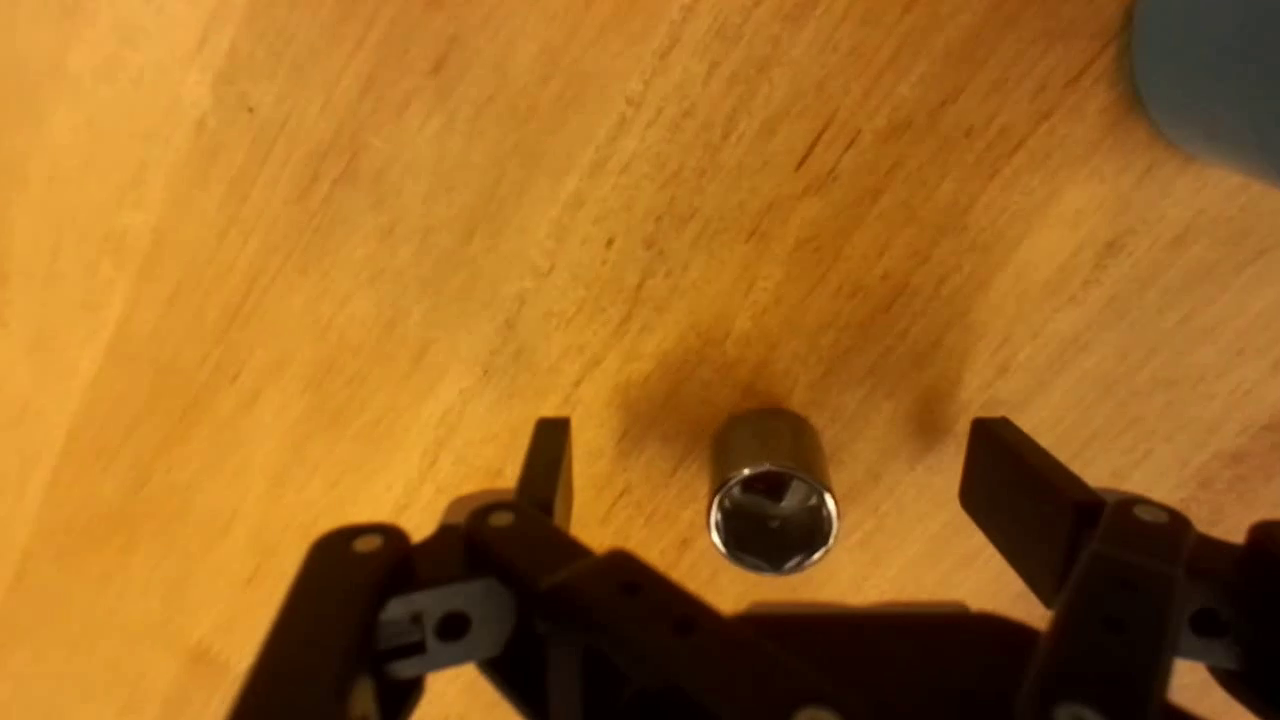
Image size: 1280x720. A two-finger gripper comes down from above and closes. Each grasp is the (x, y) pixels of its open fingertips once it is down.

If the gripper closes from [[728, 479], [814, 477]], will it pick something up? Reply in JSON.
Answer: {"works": false, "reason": "too_narrow"}

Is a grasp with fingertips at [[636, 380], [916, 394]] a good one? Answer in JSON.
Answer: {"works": false, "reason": "slips"}

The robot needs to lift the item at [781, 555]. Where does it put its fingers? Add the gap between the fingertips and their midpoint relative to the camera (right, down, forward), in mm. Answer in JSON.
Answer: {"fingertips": [[667, 484], [881, 472]], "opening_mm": 50, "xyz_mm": [30, 27, 173]}

